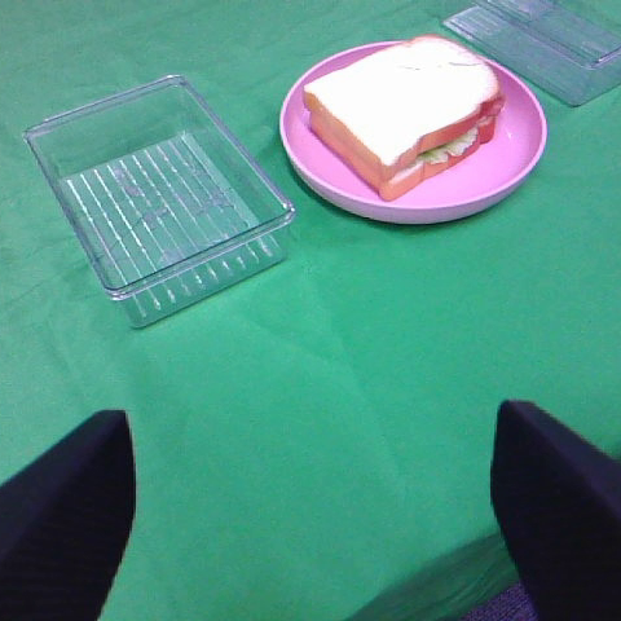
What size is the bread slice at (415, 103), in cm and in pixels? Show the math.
Actual span ≈ 14.2 cm
Endpoints: (334, 151), (485, 63)
Span in the image = √((485 - 334)² + (151 - 63)²) = 175 px
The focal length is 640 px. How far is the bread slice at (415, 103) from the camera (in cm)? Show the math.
Depth = focal length · actual span / span in the image = 640 · 14.2 / 175 = 51.9 cm
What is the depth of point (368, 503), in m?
0.354
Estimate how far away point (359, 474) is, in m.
0.364
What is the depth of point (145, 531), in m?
0.348
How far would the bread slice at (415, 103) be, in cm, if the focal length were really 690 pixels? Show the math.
Depth = focal length · actual span / span in the image = 690 · 14.2 / 175 = 56.0 cm
